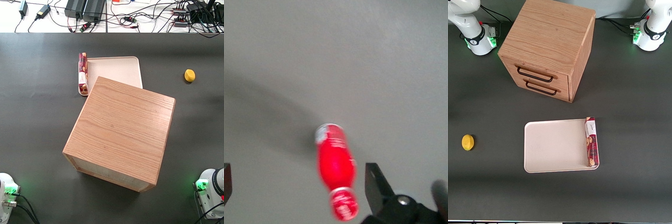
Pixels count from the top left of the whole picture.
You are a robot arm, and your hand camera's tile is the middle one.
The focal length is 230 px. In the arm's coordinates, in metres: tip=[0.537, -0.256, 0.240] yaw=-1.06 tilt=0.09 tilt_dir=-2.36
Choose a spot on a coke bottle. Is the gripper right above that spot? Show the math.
Coke bottle: at (336, 168)
Where the gripper would land: (301, 91)
Offset right in the picture ≈ 0.043 m
Offset up in the picture ≈ -0.072 m
Picture right, in the arm's axes = (cos(yaw), sin(yaw)) = (cos(-1.06), sin(-1.06)) = (0.489, -0.872)
Picture up, in the arm's axes = (-sin(yaw), cos(yaw)) = (0.872, 0.489)
Move = offset right * picture right + offset up * picture up = 0.043 * (0.489, -0.872) + (-0.072) * (0.872, 0.489) = (-0.042, -0.073) m
New position = tip + move = (0.537, -0.256) + (-0.042, -0.073) = (0.495, -0.329) m
Length of the move = sqrt((-0.042)^2 + (-0.073)^2) = 0.084 m
Lined up (within 0.02 m)? 0.084 >= 0.02, so no
